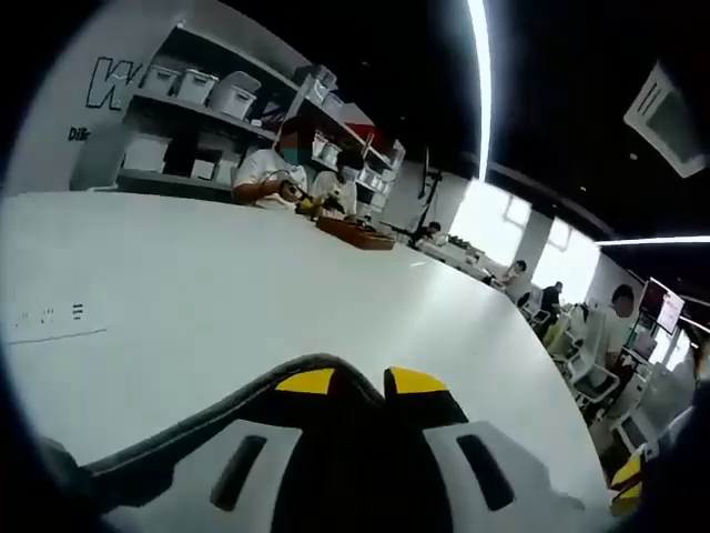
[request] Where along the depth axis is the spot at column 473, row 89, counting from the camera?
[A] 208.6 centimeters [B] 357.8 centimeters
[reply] A
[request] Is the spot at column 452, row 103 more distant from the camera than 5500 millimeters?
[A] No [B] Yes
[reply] A
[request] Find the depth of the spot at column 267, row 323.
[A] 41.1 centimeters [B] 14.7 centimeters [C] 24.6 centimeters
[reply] C
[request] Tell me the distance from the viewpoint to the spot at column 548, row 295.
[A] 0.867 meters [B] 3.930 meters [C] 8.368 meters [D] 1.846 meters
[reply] B
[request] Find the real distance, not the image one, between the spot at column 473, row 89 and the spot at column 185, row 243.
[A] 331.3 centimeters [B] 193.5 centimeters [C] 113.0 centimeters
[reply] A
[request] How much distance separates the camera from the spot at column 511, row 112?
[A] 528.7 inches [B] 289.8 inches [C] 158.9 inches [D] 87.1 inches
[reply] D
